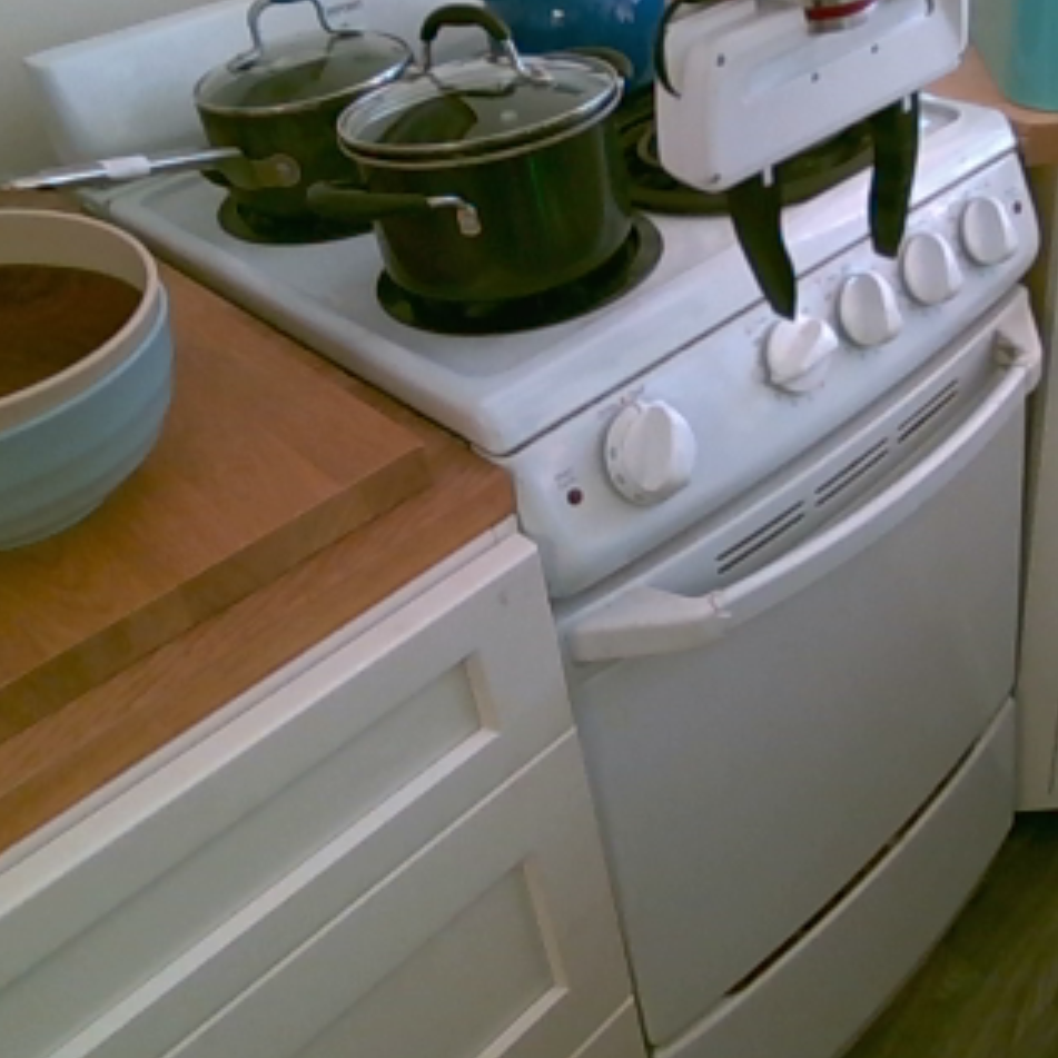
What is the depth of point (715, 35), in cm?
60.8
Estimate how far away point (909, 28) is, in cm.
69.3
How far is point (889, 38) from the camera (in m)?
0.686
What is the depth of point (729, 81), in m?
0.621
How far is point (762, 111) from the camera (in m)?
0.643
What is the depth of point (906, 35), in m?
0.693
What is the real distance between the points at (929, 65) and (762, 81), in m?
0.122
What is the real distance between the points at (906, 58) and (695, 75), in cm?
14.4
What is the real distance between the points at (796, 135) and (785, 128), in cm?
0.9
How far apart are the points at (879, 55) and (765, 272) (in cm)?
12.8
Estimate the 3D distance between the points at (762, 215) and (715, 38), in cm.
10.5
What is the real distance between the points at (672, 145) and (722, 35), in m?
0.059
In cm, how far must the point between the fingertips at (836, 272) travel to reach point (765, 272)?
5.7
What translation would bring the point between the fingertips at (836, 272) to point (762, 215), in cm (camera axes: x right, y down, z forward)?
-4.4, -2.3, -7.3
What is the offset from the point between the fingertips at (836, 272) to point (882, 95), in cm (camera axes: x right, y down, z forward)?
2.0, -8.8, -5.5
